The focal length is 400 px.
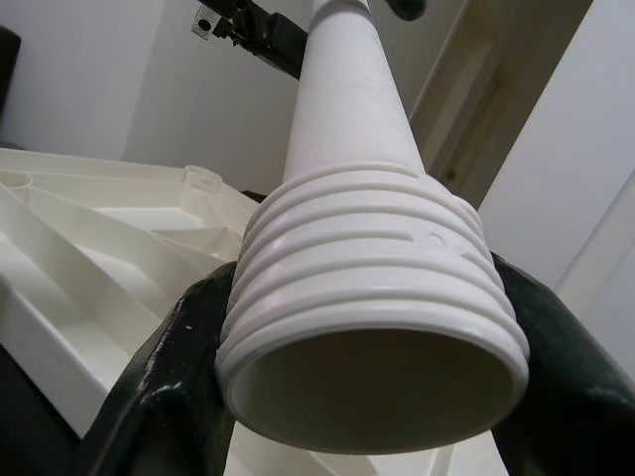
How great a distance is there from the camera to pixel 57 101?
835mm

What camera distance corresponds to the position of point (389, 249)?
0.056 metres

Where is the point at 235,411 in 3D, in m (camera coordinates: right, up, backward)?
(-0.013, -0.029, -0.064)

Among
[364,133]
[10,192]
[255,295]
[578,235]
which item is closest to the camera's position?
[255,295]

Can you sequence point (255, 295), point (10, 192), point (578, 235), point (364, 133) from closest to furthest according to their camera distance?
point (255, 295) < point (364, 133) < point (10, 192) < point (578, 235)

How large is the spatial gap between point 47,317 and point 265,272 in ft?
0.609

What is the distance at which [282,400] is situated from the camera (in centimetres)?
7.1

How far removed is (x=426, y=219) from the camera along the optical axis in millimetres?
62

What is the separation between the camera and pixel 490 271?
0.063 metres

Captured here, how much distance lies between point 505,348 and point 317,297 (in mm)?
27

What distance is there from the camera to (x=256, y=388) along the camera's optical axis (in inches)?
2.71

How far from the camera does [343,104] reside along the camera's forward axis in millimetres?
91

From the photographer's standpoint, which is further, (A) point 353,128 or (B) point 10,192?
(B) point 10,192

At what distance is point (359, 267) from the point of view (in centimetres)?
5.6

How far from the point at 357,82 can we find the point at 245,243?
0.176 ft

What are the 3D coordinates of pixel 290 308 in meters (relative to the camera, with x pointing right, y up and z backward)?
(-0.004, -0.011, -0.056)

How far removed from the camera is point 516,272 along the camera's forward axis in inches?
2.73

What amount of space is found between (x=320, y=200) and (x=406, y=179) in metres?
0.014

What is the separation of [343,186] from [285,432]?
4.4 cm

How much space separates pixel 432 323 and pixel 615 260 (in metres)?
0.579

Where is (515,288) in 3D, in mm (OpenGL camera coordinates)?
(33, -9, -67)

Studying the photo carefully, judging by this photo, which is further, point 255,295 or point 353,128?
point 353,128

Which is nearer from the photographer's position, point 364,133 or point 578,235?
point 364,133
